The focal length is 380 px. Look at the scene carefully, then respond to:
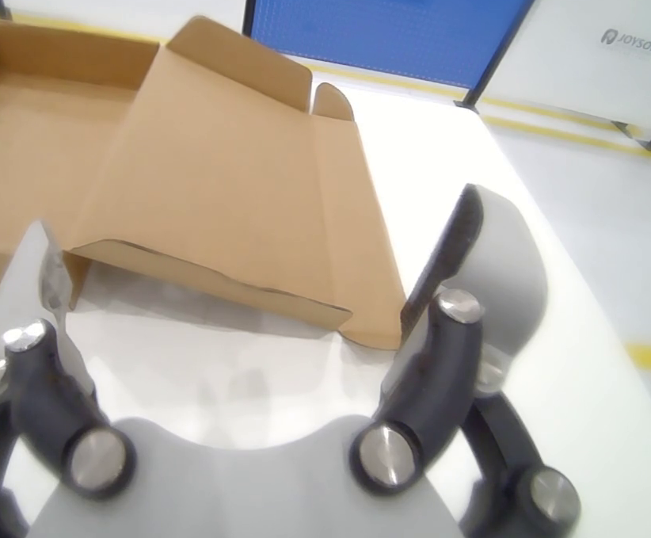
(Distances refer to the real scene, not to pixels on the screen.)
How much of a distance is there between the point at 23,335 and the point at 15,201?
310 millimetres

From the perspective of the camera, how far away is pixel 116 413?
23.5cm

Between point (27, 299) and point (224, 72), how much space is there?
42.0 cm

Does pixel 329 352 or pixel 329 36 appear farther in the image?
pixel 329 36

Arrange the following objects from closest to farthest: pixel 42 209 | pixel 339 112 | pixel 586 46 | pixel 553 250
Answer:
pixel 42 209 < pixel 553 250 < pixel 339 112 < pixel 586 46

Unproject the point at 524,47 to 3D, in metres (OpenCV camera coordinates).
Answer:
(1.203, -1.313, 2.297)

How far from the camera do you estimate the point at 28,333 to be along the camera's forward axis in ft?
0.239

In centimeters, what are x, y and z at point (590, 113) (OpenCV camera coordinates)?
(180.9, -105.2, 274.2)

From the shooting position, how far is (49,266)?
0.296 feet

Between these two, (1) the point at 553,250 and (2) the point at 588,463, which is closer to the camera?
(2) the point at 588,463

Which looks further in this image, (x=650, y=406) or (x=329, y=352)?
(x=650, y=406)

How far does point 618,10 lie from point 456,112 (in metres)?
2.479

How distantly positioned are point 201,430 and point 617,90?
3329 millimetres

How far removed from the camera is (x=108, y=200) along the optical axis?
0.801ft

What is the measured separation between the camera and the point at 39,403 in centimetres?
6.4

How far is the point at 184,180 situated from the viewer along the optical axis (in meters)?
0.296

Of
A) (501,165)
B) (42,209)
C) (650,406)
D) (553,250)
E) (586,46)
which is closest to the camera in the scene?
(42,209)

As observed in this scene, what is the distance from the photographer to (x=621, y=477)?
0.322m

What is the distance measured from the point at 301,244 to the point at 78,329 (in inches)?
7.28

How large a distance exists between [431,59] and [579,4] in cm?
83.8

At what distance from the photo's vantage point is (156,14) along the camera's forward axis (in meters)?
1.862

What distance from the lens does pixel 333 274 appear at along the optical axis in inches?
13.40

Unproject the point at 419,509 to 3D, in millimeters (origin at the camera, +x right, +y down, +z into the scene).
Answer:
(13, 34, 63)
